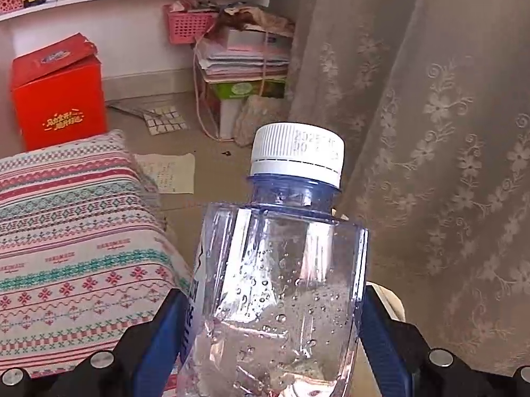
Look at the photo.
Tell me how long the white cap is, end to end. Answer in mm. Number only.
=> 30
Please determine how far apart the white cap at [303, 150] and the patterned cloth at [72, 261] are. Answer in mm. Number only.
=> 339
